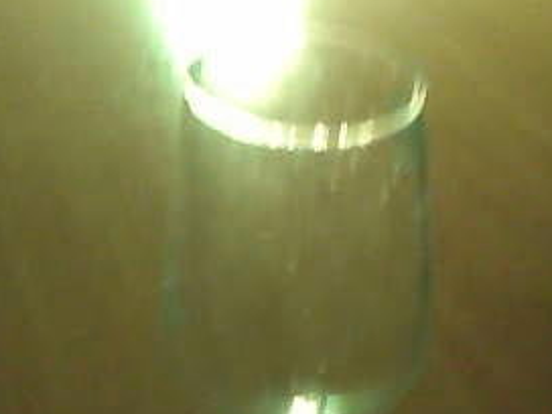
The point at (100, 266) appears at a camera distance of 50.5 centimetres.
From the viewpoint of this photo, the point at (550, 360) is 45.0 centimetres away.
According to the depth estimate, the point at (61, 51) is 70.5 centimetres from the camera.
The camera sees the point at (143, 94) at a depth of 65.6 centimetres.
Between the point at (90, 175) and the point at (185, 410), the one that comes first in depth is the point at (185, 410).
